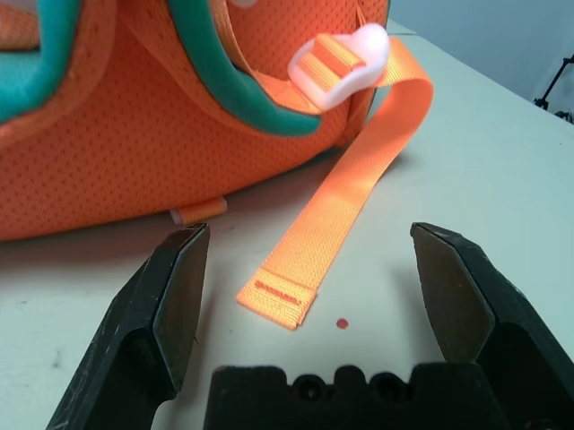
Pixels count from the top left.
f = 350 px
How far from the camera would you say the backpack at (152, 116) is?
12.4 centimeters

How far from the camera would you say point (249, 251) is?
16.0 centimeters

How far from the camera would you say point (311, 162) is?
21.8 centimeters

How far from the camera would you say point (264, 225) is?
17.3 centimeters

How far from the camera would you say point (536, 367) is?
7.0 centimeters

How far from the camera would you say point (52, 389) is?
10.9 centimeters

